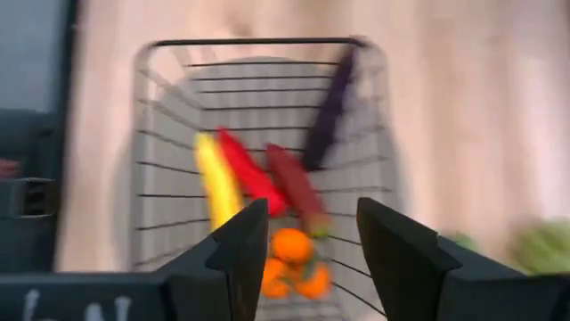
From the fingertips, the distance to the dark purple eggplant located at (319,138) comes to 21.3 cm.
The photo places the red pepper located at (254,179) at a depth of 33.2 cm.
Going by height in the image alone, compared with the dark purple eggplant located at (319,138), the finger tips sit lower.
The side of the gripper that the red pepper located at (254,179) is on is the left.
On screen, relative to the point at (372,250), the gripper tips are higher.
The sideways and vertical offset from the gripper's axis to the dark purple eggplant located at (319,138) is 2.7 cm right and 3.4 cm down.
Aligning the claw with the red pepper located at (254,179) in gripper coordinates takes 4.6 cm left and 8.2 cm down.
